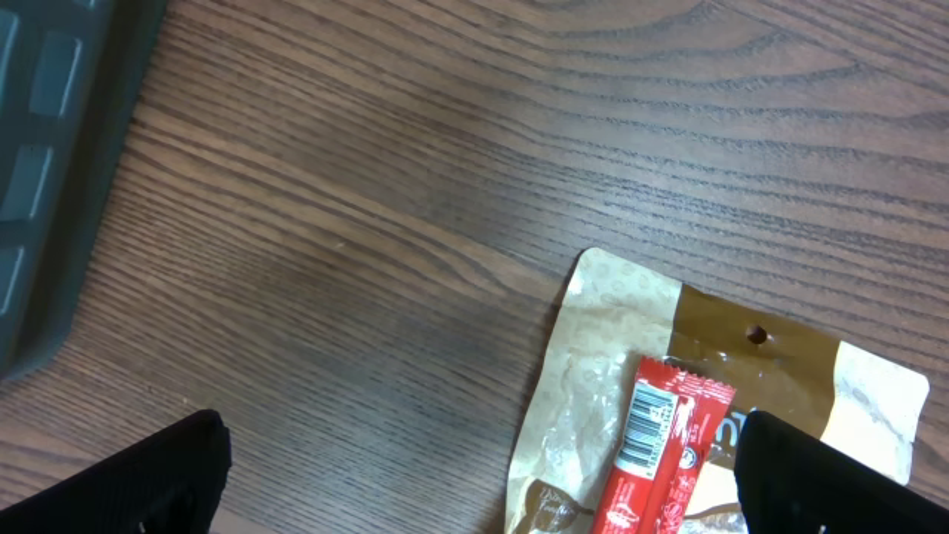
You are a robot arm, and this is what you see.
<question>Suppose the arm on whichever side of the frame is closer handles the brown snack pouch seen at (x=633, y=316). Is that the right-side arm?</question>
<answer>Yes</answer>
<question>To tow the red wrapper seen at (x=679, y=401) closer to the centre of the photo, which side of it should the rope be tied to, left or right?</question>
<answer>Left</answer>
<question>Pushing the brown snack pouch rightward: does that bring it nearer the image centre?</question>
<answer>No</answer>
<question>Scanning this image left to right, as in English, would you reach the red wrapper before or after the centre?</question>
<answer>After</answer>
